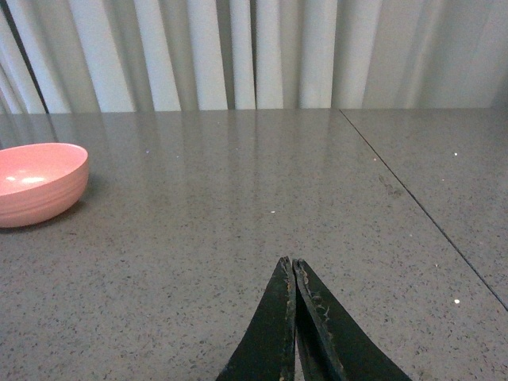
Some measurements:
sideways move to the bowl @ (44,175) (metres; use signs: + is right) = -0.271
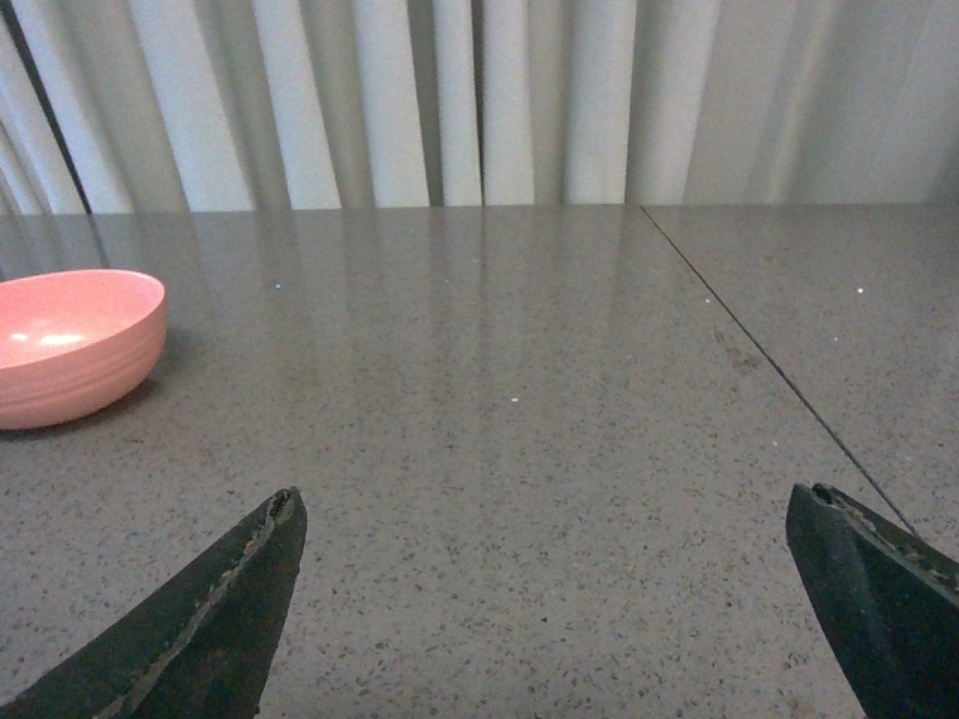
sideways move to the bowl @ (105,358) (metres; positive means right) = -0.198
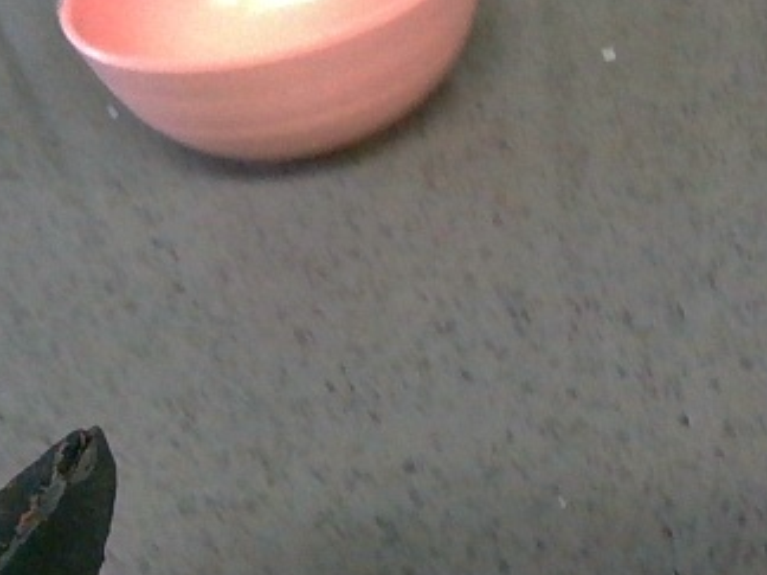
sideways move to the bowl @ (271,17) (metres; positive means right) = -0.054
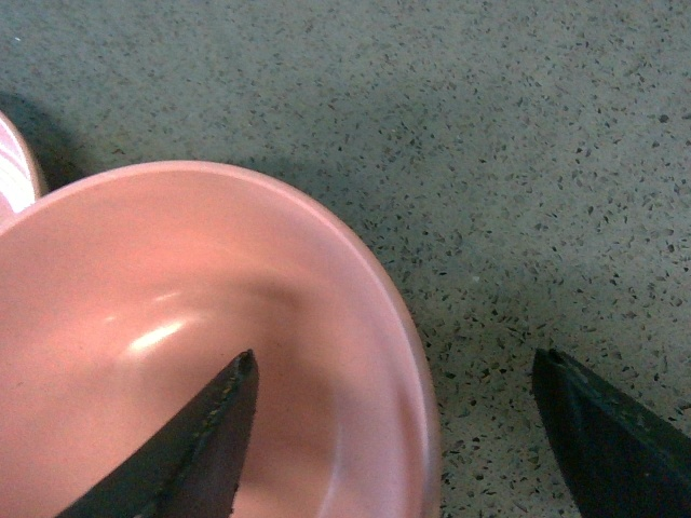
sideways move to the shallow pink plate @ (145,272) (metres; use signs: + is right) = -0.073
